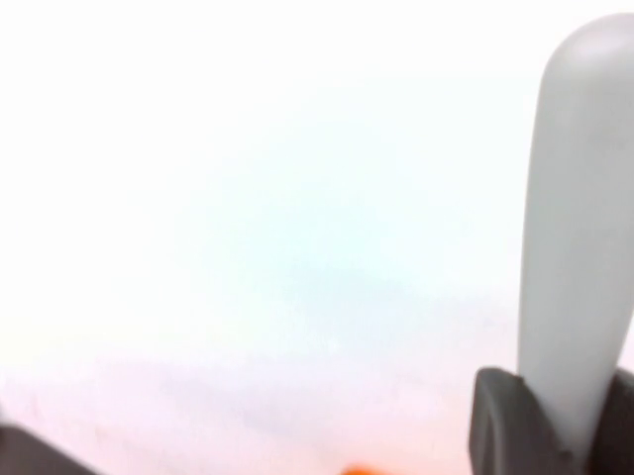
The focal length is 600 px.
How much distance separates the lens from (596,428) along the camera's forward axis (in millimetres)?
113

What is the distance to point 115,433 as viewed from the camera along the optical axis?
419 mm

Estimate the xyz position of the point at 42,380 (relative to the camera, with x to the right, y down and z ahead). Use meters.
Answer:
(-0.204, 0.098, 0.454)

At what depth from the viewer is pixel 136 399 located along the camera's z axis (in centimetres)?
40.7

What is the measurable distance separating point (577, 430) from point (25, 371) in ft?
1.455

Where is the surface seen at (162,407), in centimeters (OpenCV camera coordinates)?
(-10.0, 10.3, 39.6)

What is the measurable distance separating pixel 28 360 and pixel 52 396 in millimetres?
35

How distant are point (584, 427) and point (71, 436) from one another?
1.367ft

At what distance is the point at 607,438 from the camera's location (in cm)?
10.9

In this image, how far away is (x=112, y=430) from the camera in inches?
16.58

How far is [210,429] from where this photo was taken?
14.91 inches

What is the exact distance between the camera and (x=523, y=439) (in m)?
0.088

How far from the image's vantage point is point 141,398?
0.406m

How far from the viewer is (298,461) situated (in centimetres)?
35.6

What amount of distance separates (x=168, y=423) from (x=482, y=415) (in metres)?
0.322

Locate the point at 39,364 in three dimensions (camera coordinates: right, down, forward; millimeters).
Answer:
(-207, 86, 455)
